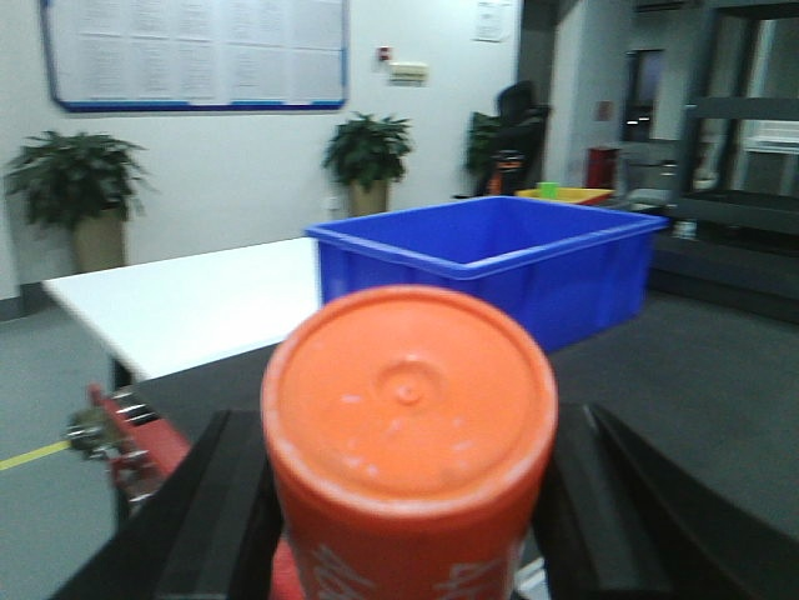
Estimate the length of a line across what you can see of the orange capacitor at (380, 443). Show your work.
Actual span ≈ 4.2 cm
Endpoints: (265, 443), (553, 443)
Span in the image = 553 - 265 = 288 px
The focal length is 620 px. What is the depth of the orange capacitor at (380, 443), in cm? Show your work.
Depth = focal length * actual span / span in the image = 620 * 4.2 / 288 = 9.0 cm
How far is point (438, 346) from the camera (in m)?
0.105
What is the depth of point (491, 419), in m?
0.095
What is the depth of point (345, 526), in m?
0.085
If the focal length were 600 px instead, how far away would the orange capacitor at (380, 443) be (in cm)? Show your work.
Depth = focal length * actual span / span in the image = 600 * 4.2 / 288 = 8.8 cm
